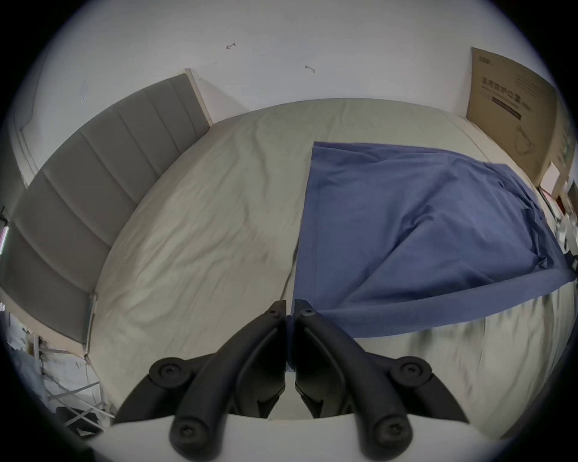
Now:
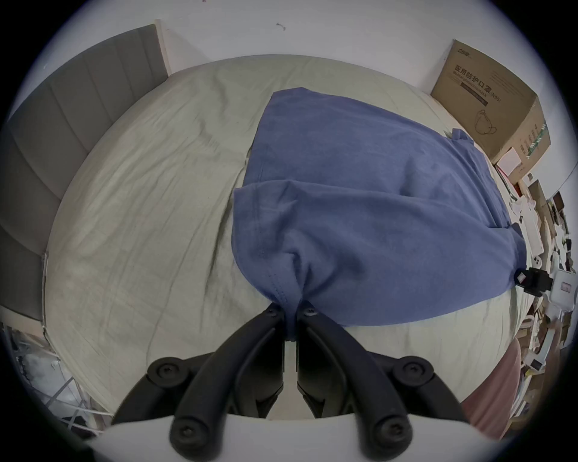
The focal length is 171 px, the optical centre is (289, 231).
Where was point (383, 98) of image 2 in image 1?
[424, 145]
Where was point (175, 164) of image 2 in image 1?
[223, 257]
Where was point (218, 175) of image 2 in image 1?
[266, 281]
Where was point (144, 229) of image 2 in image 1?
[199, 321]
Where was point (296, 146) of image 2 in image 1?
[341, 245]
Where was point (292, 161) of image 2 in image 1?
[337, 267]
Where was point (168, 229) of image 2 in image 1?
[222, 328]
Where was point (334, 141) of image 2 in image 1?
[380, 234]
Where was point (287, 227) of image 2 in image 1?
hidden
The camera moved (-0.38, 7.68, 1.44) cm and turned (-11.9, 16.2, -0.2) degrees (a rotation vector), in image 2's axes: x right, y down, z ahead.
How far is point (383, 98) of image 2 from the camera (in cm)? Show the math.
Match in image 1: (424, 145)
Lens distortion: too large to triangulate
Depth by eye ≈ 31.1 cm
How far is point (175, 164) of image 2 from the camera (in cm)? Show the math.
Match in image 1: (223, 257)
Lens distortion: too large to triangulate
Depth by eye ≈ 17.3 cm
